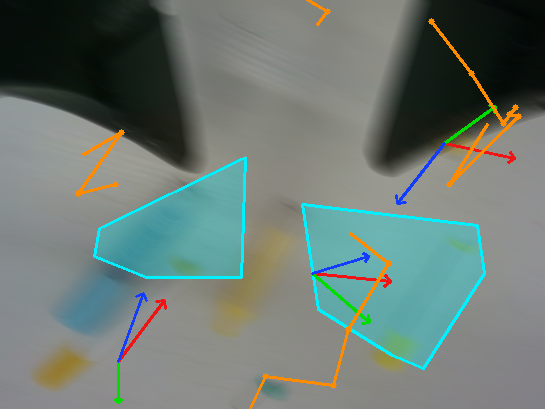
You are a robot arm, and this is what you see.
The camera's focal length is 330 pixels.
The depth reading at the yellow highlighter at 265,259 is 231 mm.
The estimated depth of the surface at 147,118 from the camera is 97 mm.
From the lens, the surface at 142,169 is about 215 mm away.
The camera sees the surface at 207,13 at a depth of 208 mm.
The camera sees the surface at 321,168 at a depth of 242 mm.
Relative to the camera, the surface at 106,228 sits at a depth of 217 mm.
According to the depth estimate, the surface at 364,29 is 231 mm from the camera.
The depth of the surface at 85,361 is 226 mm.
